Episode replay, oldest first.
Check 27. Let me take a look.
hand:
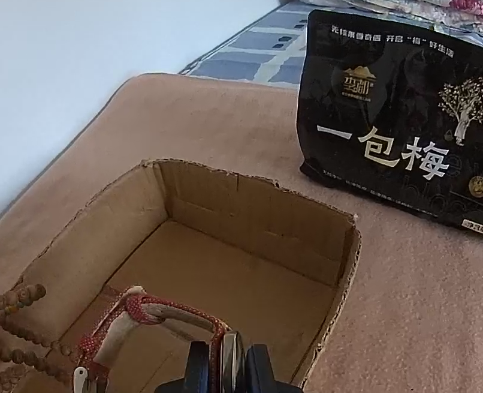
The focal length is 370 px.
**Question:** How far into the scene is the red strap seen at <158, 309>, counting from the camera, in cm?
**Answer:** 11.6 cm.

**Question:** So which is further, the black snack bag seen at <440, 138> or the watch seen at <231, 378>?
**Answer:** The black snack bag.

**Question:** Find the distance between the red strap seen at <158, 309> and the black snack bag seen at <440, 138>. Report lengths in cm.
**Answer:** 24.1 cm.

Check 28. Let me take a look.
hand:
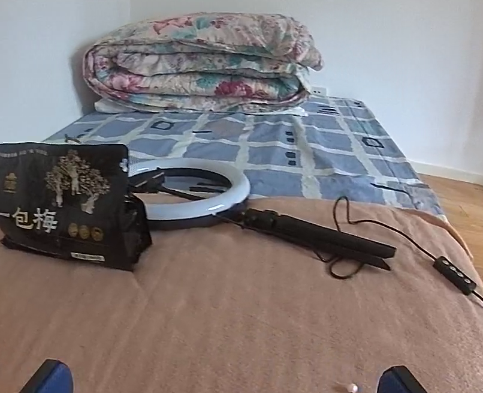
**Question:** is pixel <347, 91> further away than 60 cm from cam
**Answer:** Yes.

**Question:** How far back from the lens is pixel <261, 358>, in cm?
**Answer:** 31.1 cm.

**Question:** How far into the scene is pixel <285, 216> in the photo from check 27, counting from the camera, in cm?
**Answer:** 23.5 cm.

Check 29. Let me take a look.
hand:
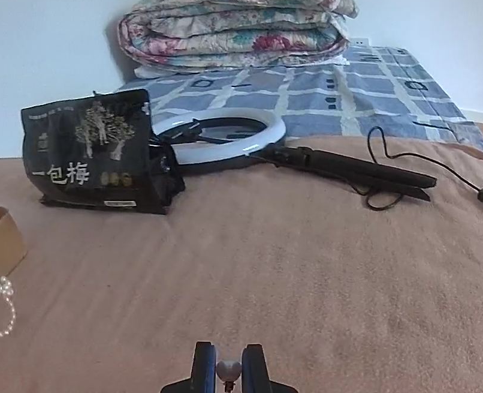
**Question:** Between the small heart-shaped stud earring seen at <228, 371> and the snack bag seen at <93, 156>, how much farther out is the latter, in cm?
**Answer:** 33.1 cm.

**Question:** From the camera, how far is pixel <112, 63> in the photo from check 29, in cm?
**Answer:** 115.1 cm.

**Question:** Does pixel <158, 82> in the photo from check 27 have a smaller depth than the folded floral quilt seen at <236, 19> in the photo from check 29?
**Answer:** Yes.

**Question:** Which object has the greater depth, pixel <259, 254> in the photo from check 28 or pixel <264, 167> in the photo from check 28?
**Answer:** Pixel <264, 167> in the photo from check 28.

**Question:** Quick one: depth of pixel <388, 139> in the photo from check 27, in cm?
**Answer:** 27.1 cm.

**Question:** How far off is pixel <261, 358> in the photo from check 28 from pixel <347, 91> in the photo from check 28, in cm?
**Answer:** 141.8 cm.

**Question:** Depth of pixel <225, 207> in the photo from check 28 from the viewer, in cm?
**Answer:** 51.8 cm.

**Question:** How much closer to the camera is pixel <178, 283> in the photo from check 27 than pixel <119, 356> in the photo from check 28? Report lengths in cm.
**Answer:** 5.2 cm.

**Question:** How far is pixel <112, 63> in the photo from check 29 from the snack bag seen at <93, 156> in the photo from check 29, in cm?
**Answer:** 85.4 cm.

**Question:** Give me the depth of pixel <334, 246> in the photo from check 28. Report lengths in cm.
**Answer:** 45.5 cm.

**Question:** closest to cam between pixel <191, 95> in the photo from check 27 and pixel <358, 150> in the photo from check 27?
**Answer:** Pixel <358, 150> in the photo from check 27.

